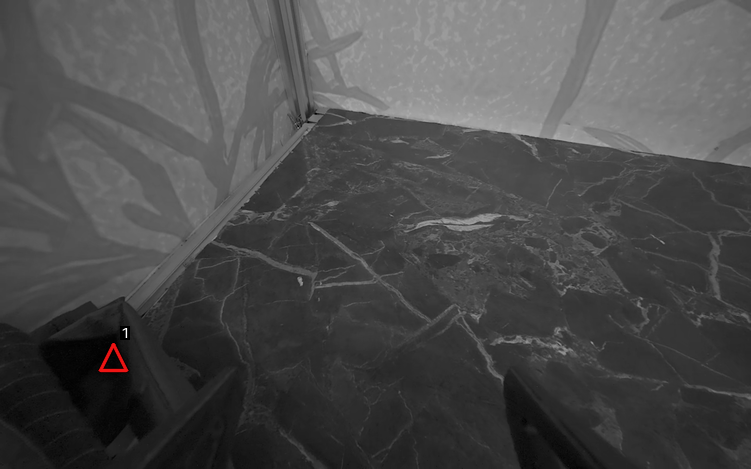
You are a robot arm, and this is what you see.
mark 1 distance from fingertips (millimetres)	161
